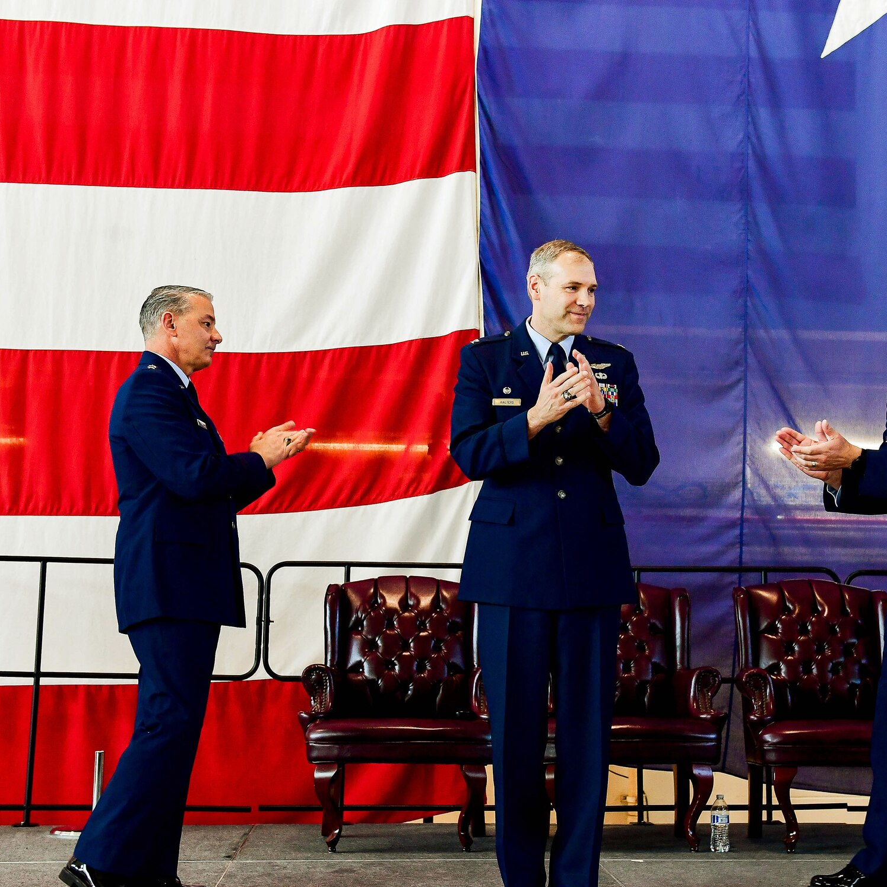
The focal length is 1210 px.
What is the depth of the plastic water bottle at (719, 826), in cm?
436.3
